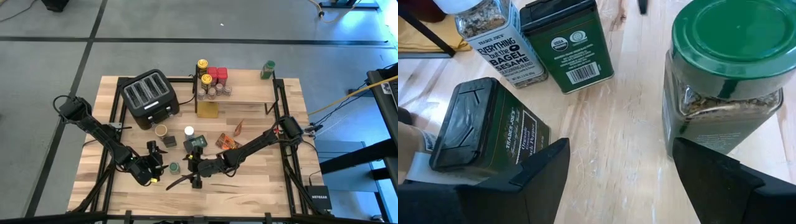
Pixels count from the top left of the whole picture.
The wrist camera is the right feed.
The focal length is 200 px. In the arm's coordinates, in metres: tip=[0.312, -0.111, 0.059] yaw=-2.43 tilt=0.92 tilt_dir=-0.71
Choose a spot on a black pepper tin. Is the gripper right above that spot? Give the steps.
Black pepper tin: at (485, 134)
Where the gripper would land: (626, 177)
Offset right in the image ≈ -0.070 m
Offset up in the image ≈ 0.006 m
Image right, in the arm's axes = (cos(yaw), sin(yaw)) = (cos(-2.43), sin(-2.43)) = (-0.757, -0.653)
Image up, in the arm's axes = (-sin(yaw), cos(yaw)) = (0.653, -0.757)
Move = offset right · image right + offset up · image up = -0.070 · (-0.757, -0.653) + 0.006 · (0.653, -0.757) = (0.057, 0.041) m
Target = tip + move = (0.312, -0.111) + (0.057, 0.041) = (0.369, -0.070) m
Distance to move = √(0.057² + 0.041²) = 0.070 m
Lined up (within 0.02 m)? 0.070 ≥ 0.02, so no
